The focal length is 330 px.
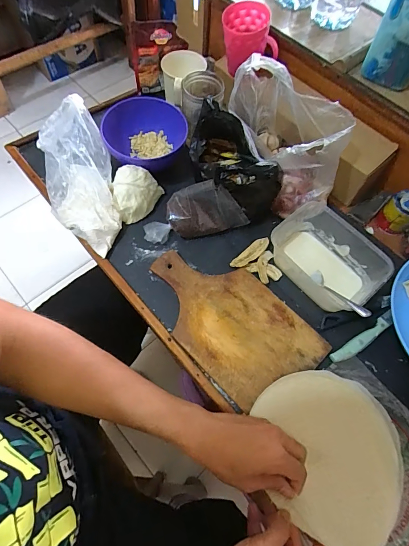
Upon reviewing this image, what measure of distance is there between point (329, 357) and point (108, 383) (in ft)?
1.078

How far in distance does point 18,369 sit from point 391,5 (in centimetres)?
66.4

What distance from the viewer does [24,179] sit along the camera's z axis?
138.3cm

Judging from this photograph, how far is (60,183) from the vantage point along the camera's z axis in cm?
57.3

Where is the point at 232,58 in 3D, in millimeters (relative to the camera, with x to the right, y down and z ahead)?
(55, -415, 639)

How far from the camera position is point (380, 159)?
0.554 meters

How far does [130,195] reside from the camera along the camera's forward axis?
55.8cm

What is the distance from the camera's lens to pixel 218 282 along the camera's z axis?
54.3 cm

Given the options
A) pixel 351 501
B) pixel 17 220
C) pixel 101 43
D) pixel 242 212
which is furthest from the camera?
pixel 101 43

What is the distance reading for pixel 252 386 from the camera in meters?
0.477

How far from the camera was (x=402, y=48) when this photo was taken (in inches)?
19.67

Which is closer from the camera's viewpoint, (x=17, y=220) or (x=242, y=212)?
(x=242, y=212)

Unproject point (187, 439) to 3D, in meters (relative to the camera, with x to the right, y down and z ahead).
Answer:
(-0.018, 0.174, 0.347)

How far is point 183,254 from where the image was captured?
582 millimetres

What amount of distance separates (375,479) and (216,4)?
34.39 inches

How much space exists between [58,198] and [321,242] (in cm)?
46.1

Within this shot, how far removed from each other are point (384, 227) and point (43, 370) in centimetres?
58.6

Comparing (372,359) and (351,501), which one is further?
(372,359)

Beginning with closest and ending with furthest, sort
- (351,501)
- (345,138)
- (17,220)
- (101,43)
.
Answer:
(351,501), (345,138), (17,220), (101,43)

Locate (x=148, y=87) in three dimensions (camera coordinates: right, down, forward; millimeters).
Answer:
(-120, -400, 712)

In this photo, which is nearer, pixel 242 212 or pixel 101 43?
pixel 242 212

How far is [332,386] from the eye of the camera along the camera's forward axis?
1.561ft

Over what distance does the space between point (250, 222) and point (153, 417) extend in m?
0.365
